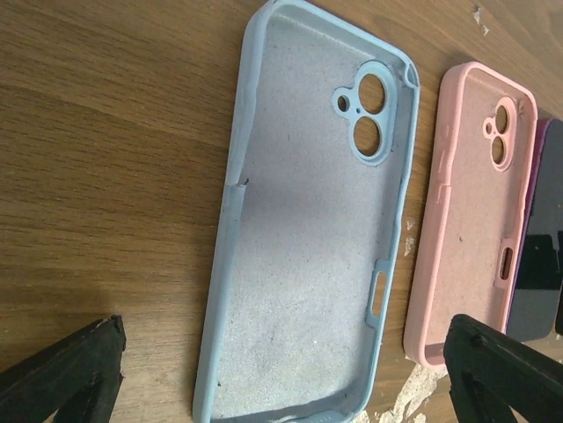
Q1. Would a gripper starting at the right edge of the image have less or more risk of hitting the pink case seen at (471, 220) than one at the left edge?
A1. more

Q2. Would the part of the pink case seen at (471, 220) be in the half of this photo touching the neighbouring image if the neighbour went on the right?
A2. yes

